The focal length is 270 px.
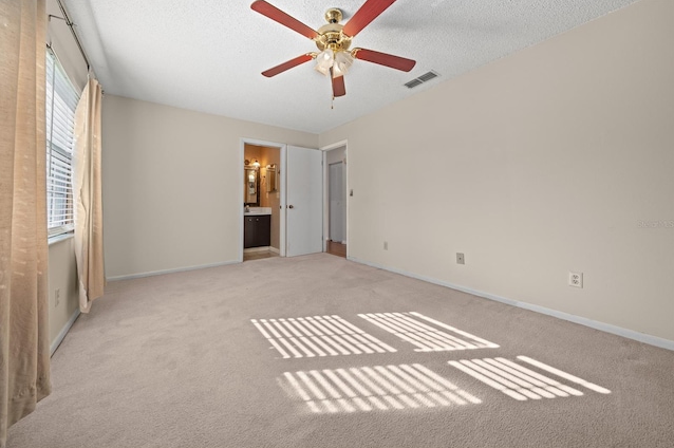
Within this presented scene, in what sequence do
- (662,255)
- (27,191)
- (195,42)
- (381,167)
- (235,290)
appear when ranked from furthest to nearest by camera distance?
(381,167) → (235,290) → (195,42) → (662,255) → (27,191)

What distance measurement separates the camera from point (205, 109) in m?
4.05

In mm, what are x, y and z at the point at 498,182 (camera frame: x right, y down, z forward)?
(1645, -427, 2751)

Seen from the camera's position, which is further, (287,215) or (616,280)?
(287,215)

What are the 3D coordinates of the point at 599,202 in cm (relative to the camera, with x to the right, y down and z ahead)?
(208, -17, 213)

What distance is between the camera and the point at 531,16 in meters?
2.10

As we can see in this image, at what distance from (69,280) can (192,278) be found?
4.71 ft

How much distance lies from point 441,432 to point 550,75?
2900mm

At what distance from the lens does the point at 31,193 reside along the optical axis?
110 centimetres

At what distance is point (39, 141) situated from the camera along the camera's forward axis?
3.80 ft

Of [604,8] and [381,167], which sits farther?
[381,167]

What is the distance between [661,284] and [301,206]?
4517 millimetres

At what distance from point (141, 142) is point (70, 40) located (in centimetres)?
161

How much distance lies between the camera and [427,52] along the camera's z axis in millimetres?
2603

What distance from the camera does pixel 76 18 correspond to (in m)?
2.10

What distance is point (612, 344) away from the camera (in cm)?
188

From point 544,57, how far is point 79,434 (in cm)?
396

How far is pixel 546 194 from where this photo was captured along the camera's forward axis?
7.91 ft

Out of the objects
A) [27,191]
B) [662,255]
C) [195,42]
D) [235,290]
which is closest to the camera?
[27,191]

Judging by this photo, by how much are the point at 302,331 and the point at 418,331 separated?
0.90 metres

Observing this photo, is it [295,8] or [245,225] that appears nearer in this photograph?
[295,8]

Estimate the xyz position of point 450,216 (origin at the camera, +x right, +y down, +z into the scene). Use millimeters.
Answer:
(1345, -95, 3191)

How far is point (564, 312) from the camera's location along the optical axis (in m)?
2.31
